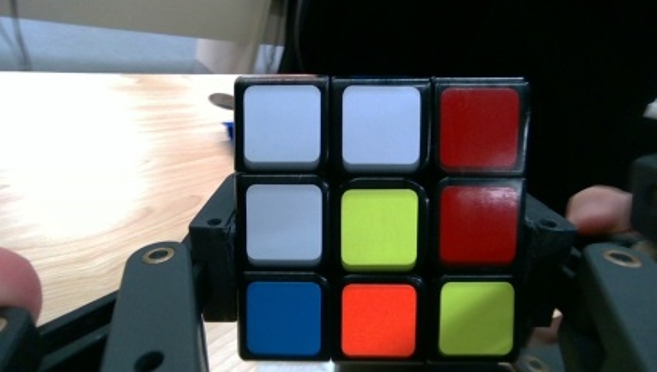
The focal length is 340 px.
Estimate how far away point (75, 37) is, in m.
1.384
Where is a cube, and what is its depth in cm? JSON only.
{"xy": [380, 225], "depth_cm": 7.2}
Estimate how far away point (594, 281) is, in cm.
6.3
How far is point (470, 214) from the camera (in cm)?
7.0
